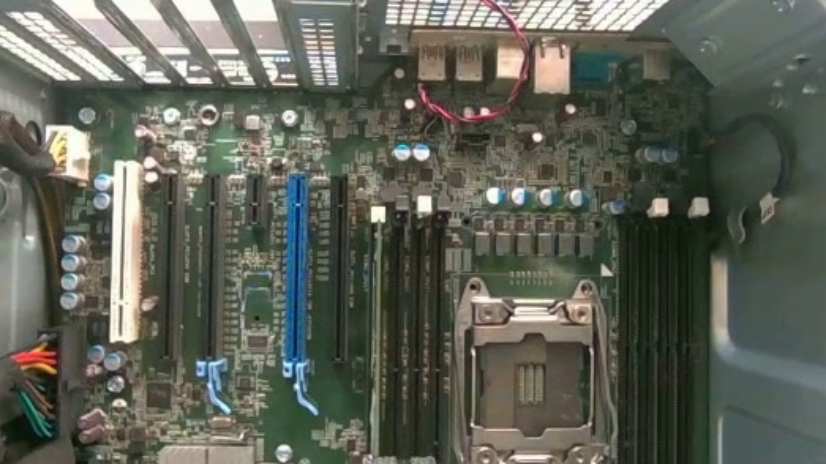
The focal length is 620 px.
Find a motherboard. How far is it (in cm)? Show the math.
Location: (332, 292)
Edge pixels: (87, 328), (701, 317)
Apparent span = √((701 - 87)² + (328 - 317)²) = 614 px
Physical span ≈ 30.4 cm
Depth = focal length · physical span / apparent span = 620 · 30.4 / 614 = 30.7 cm
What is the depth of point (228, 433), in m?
0.304
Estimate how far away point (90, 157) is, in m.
0.305
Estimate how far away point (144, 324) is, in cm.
30.4
